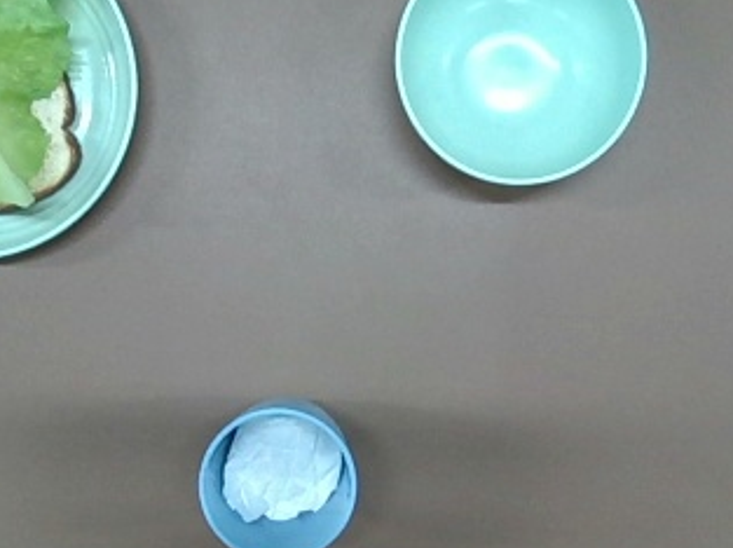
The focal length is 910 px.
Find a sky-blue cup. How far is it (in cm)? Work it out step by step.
Pixel: (270, 542)
Endpoints: (222, 540), (336, 426)
Apparent size = √((336 - 222)² + (540 - 426)²) = 161 px
Actual size ≈ 8.7 cm
Depth = focal length · actual size / apparent size = 910 · 8.7 / 161 = 49.2 cm
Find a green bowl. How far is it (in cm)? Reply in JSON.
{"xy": [518, 33], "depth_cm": 52.7}
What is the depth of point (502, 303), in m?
0.550
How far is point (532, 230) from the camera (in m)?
0.547
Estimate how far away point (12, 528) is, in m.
0.560
